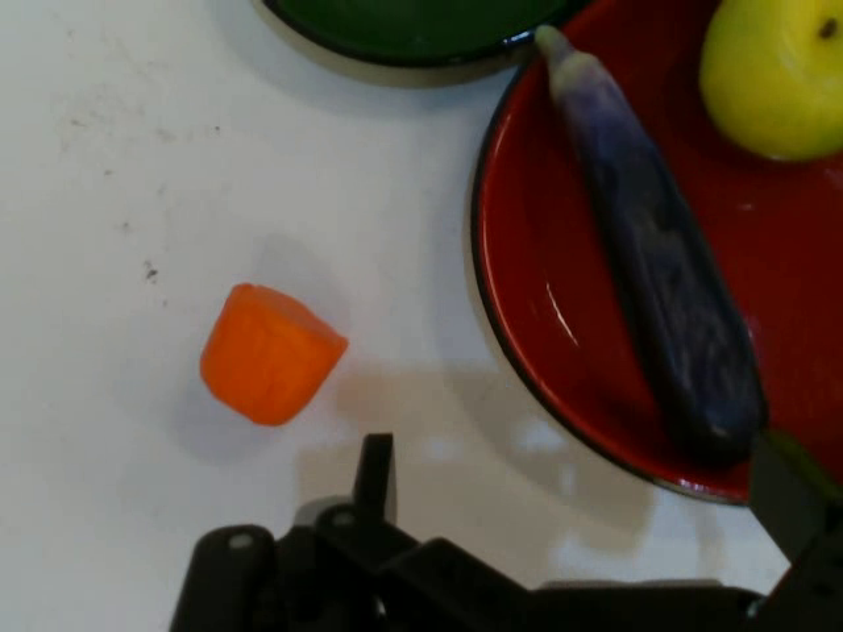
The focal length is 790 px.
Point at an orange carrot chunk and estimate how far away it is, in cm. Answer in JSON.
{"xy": [269, 354], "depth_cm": 35.1}
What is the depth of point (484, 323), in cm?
39.2
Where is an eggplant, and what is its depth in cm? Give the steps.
Location: (653, 257)
Edge pixels: (590, 55), (735, 463)
Size in pixels = sqrt((735 - 590)**2 + (463 - 55)**2) = 433 px
Physical size ~ 18.4 cm
Depth = focal length * physical size / size in pixels = 790 * 18.4 / 433 = 33.6 cm
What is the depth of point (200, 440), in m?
0.407
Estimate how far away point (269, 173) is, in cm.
42.2
